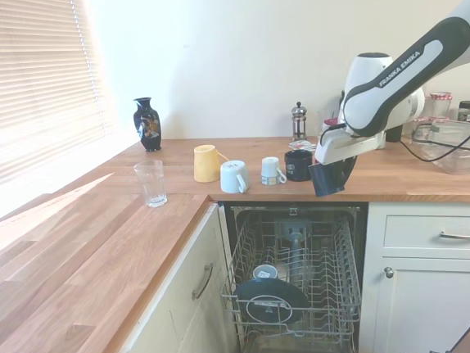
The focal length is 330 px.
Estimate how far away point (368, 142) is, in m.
0.837
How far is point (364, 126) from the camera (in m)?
0.619
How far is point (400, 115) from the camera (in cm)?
63.3
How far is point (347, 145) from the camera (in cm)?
79.8
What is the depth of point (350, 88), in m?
0.724
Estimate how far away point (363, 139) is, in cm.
82.1
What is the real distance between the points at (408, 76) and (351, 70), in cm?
19.0
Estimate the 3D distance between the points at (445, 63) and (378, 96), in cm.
11.5
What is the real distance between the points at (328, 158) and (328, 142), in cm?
4.5
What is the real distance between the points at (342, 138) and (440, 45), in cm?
31.0
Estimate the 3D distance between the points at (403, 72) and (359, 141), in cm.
28.7
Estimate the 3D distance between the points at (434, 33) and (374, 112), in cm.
15.2
